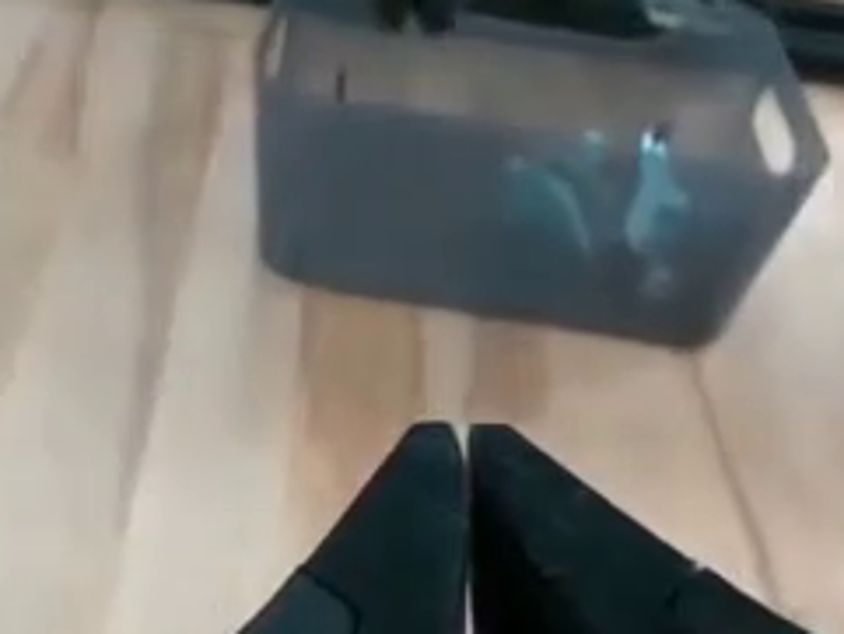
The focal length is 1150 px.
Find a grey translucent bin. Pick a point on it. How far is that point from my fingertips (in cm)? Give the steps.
Where the fingertips would meet: pixel (493, 489), depth: about 10.9 cm
Grey translucent bin: pixel (530, 176), depth: about 38.1 cm
Forward = object depth - fingertip depth = 38.1 - 10.9 = 27.2 cm
Right of the fingertips: about 3.9 cm
Down from the fingertips: about -5.8 cm
Distance = sqrt(forward^2 + right^2 + down^2) = sqrt(27.2^2 + 3.9^2 + (-5.8)^2) = 28.1 cm
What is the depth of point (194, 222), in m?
0.432
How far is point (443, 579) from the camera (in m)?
0.075
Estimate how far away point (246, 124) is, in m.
0.491
